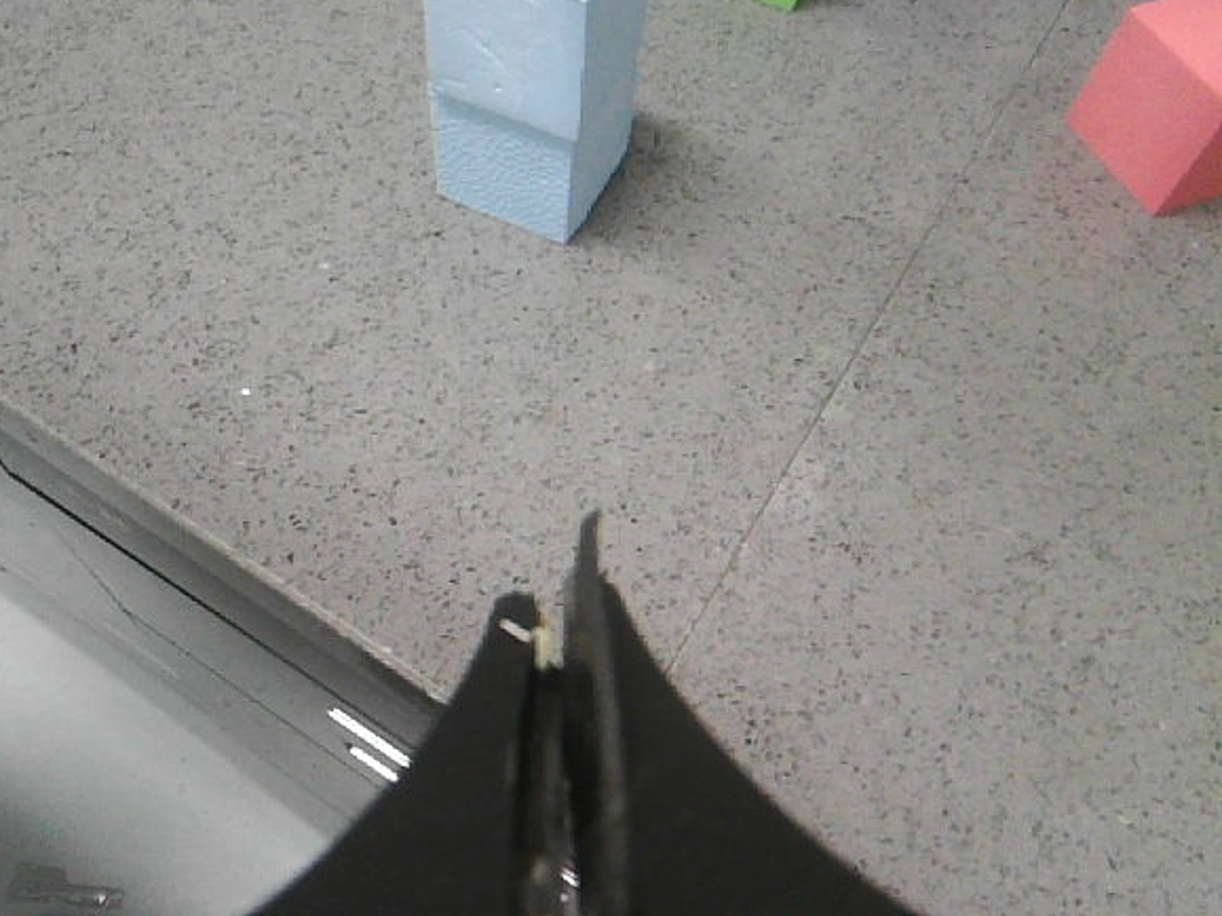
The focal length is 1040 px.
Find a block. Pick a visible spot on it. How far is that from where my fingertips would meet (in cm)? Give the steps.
Where the fingertips would meet: pixel (566, 670), depth ≈ 11.7 cm
Block: pixel (1144, 112), depth ≈ 42.4 cm
Forward = object depth - fingertip depth = 42.4 - 11.7 = 30.7 cm
Right of the fingertips ≈ 24.1 cm
Down from the fingertips ≈ -14.2 cm
Total distance = √(forward² + right² + down²) = √(30.7² + 24.1² + (-14.2)²) = 41.5 cm
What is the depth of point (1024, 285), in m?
0.413
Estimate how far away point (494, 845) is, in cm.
6.9
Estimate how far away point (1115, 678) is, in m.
0.327
